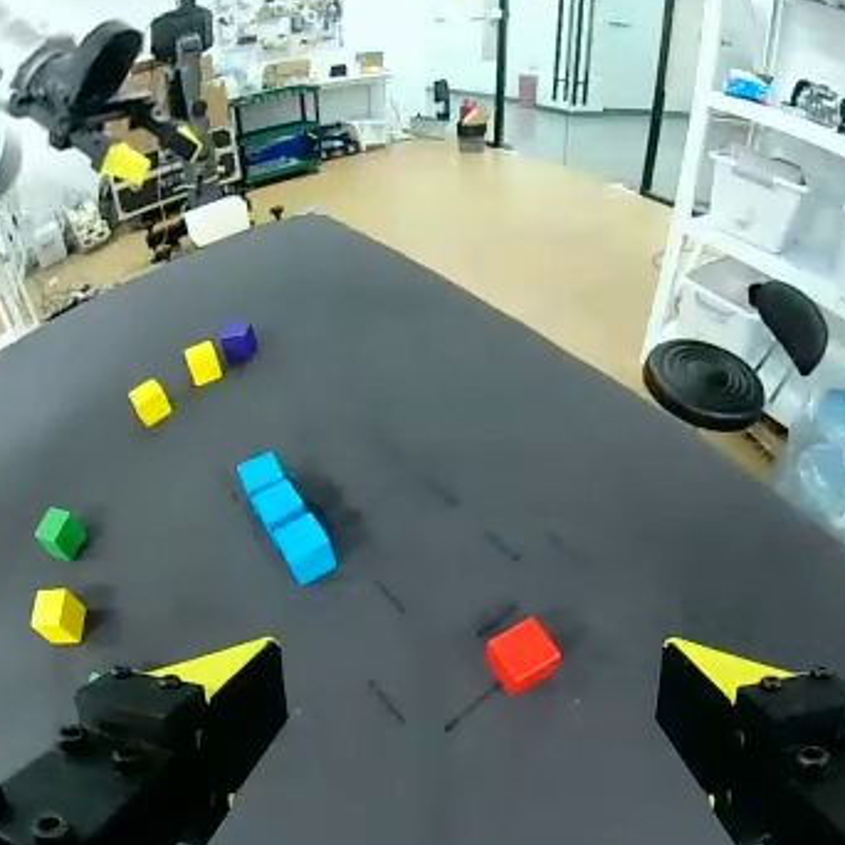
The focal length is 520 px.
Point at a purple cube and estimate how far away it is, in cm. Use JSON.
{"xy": [240, 344], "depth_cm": 49.1}
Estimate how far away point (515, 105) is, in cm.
325.8
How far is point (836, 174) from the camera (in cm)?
119.4
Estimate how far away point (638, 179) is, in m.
2.995
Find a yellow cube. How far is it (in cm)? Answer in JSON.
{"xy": [60, 611], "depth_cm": 26.0}
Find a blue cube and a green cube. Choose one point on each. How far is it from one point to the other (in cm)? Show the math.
Blue cube: at (302, 542), depth ≈ 32.3 cm
Green cube: at (60, 532), depth ≈ 30.9 cm
Gap in the image plane ≈ 22.0 cm
Depth gap = 32.3 - 30.9 = 1.4 cm
Straight-line distance = √(gap in the image plane² + depth gap²) = √(22.0² + 1.4²) = 22.0 cm
